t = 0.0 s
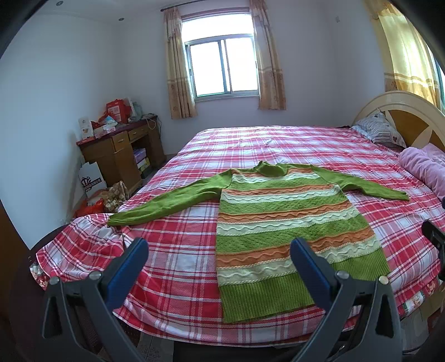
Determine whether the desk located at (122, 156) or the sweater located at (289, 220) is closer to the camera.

The sweater.

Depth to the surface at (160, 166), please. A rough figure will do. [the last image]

Approximately 2.4m.

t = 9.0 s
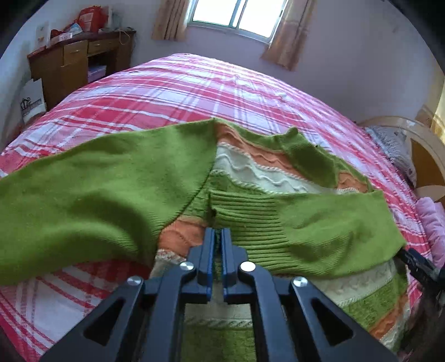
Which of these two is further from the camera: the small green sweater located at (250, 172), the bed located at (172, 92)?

The bed.

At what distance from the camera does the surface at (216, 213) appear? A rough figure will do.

Approximately 0.1m.

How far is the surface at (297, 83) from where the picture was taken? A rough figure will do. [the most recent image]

Approximately 1.5m.

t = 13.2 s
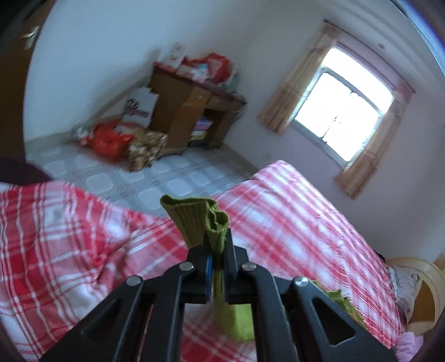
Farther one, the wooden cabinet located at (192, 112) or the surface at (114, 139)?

The wooden cabinet located at (192, 112).

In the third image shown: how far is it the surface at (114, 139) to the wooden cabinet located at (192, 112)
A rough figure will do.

Approximately 0.7m.

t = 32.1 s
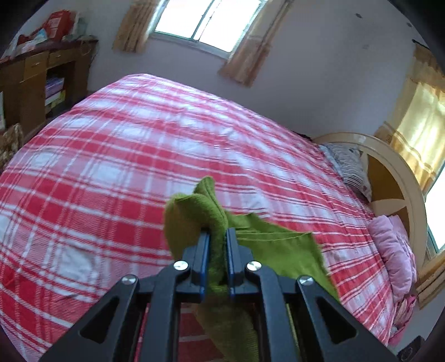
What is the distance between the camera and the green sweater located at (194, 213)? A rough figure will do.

Approximately 0.1m.

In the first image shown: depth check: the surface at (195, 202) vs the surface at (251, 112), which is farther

The surface at (251, 112).

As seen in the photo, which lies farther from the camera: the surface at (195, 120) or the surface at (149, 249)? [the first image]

The surface at (195, 120).

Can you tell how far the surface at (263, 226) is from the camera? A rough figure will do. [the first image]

Approximately 0.4m.

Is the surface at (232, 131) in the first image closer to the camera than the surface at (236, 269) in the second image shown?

No.

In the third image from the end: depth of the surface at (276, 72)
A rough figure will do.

Approximately 1.5m.

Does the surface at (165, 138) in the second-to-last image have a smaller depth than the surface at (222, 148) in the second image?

No.

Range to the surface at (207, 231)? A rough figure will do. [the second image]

Approximately 0.1m.

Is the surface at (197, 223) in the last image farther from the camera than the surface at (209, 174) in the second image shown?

No.

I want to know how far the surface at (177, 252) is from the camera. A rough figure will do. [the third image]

Approximately 0.3m.

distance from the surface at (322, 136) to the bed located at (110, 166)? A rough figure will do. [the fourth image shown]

Approximately 2.0m.

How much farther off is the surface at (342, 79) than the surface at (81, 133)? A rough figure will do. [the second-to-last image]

Approximately 0.4m.

